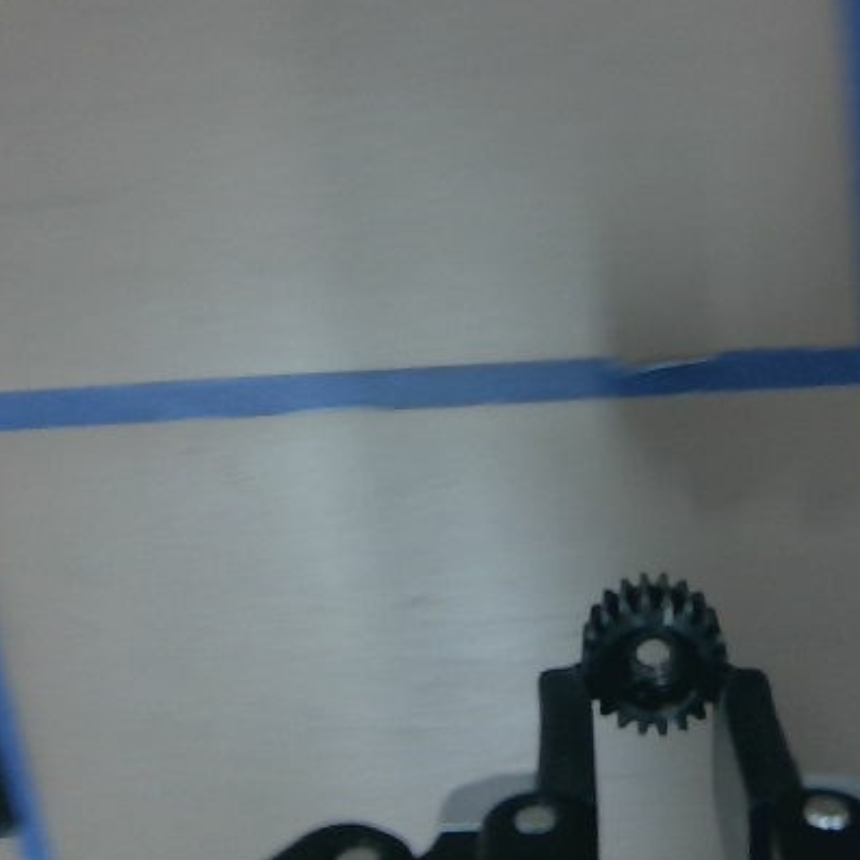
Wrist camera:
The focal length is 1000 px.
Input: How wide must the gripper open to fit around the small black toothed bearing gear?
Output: 22 mm
